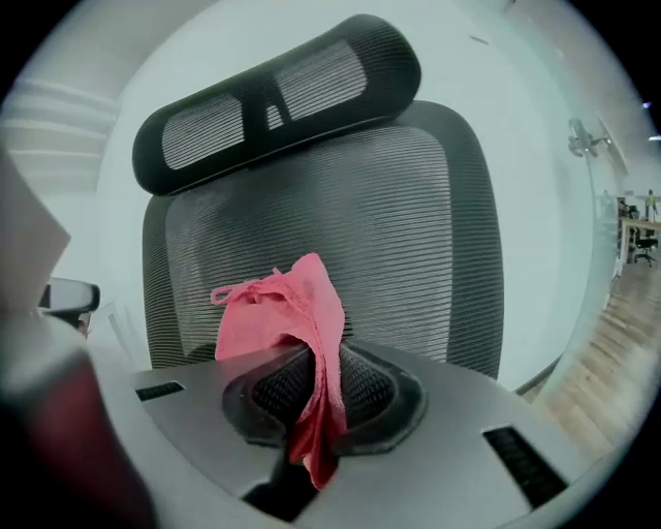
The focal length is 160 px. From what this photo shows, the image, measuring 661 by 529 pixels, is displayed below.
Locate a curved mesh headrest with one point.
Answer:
(280, 98)

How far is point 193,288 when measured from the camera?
0.527ft

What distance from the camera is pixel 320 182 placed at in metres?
0.15

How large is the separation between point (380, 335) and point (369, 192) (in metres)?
0.14

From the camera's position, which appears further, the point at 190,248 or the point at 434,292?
the point at 190,248

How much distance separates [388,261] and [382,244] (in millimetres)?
18

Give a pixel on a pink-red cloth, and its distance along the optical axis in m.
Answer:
(280, 311), 0.107 m

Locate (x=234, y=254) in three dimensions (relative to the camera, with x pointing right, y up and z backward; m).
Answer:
(-0.109, 0.008, -0.160)

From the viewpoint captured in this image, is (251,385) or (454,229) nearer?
(251,385)

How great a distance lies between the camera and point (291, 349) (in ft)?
0.28

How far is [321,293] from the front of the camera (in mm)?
100

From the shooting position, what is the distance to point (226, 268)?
15.9cm

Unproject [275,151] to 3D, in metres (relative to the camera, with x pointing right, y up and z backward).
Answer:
(-0.063, 0.126, -0.150)

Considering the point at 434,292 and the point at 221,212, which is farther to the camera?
the point at 221,212

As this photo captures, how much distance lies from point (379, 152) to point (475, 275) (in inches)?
6.44

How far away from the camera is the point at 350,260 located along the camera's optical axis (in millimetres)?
146

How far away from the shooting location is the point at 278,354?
7.7 cm

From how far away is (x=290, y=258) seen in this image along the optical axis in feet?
0.49

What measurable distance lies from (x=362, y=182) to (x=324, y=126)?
0.07 m
